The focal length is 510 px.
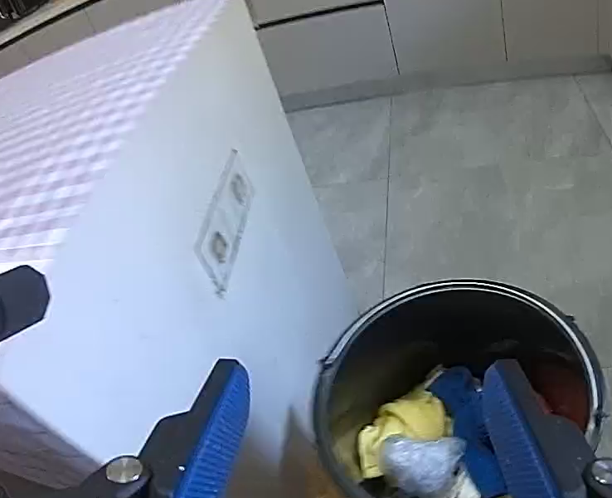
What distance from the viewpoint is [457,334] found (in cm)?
52.3

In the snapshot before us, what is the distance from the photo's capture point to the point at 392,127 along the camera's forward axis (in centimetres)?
181.3

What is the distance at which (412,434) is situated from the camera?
483mm

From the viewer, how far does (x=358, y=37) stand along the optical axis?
6.026ft

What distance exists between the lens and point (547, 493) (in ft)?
0.25

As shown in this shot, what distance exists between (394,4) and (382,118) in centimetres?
44.3

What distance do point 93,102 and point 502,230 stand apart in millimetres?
1131

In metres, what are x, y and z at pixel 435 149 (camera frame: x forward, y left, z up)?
(1.656, -0.436, 0.336)

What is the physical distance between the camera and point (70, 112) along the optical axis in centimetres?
52.5

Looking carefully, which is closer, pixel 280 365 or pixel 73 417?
pixel 73 417

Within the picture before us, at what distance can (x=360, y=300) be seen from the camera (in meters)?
1.31

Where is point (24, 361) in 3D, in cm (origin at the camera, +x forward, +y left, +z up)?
(31.0, 19.8, -7.8)

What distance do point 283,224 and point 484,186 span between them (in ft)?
2.83

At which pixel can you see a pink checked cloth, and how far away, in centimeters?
[27,182], 42.6 centimeters

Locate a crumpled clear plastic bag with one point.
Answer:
[425,460]

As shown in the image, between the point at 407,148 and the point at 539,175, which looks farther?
the point at 407,148

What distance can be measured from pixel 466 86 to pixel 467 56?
12.4cm

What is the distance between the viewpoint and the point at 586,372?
15.62 inches

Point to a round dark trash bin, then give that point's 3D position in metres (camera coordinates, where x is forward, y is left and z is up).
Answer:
(566, 331), at (0.415, -0.236, -0.077)

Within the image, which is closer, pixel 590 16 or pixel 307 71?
pixel 590 16
